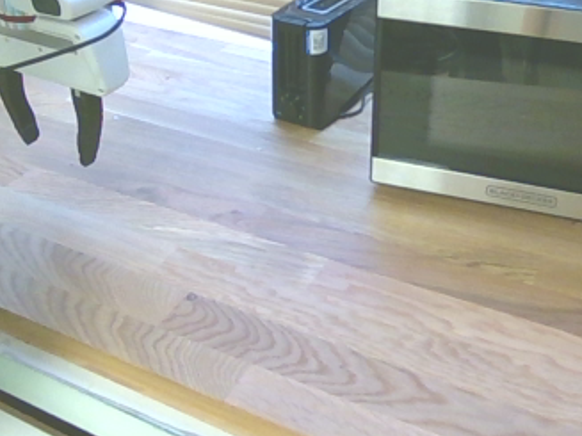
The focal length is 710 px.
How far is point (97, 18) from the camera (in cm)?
64.1
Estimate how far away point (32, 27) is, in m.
0.667
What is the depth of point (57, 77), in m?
0.680
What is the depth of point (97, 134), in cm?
73.0
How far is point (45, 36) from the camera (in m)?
0.665
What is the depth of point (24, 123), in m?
0.759
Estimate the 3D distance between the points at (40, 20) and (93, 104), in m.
0.101
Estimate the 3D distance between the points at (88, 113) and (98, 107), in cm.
1.5
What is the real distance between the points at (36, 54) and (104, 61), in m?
0.084
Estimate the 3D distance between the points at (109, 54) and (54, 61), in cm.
6.4
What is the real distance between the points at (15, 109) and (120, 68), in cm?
16.3
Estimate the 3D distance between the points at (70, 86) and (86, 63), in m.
0.050
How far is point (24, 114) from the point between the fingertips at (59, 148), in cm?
5.1
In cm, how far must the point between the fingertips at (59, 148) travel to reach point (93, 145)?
5.5
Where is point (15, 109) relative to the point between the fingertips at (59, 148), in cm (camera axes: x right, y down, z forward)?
-4.1, -4.2, -1.5
